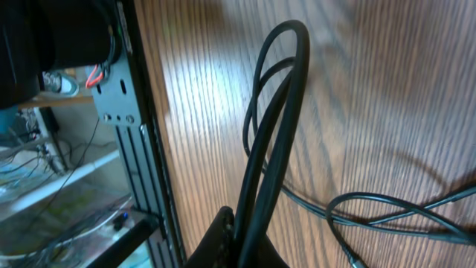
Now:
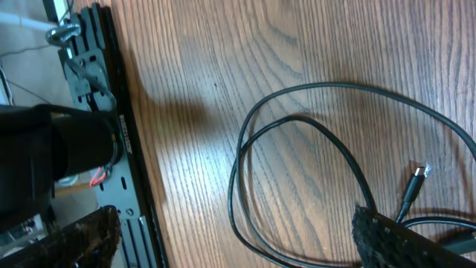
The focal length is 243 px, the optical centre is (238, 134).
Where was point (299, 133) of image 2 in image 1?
[335, 44]
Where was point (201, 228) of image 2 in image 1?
[205, 143]
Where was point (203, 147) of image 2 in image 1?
[215, 53]
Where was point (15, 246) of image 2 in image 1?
[22, 148]
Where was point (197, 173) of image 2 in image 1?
[206, 84]
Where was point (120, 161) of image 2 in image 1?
[119, 61]
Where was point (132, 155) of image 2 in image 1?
[132, 55]
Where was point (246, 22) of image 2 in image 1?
out of view
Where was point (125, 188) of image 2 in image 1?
[124, 93]
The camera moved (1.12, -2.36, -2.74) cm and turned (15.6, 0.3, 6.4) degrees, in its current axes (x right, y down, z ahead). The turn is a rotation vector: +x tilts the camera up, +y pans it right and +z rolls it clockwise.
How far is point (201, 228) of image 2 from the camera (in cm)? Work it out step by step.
In image 1: (205, 143)
Lens distortion: small
Without the rotation = (205, 143) rotated by (-15.6, -0.3, -6.4) degrees = (207, 216)
Disparity in y = 216 - 228 = -12 px
Pixels from centre = 216 - 134 = 82 px
Depth = (focal length · move down - pixels from centre · move ahead) / disparity = (243 · (-2.36) - 82 · (-2.74)) / (-12) = (-573.48 - (-224.68)) / (-12) = -348.8 / (-12) = 29.1 cm
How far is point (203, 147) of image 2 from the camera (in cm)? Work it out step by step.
In image 1: (215, 53)
Lens distortion: small
Without the rotation = (215, 53) rotated by (-15.6, -0.3, -6.4) degrees = (210, 125)
Disparity in y = 125 - 147 = -22 px
Pixels from centre = 125 - 134 = -9 px
Depth = (focal length · move down - pixels from centre · move ahead) / disparity = (243 · (-2.36) - (-9) · (-2.74)) / (-22) = (-573.48 - 24.66) / (-22) = -598.14 / (-22) = 27.2 cm
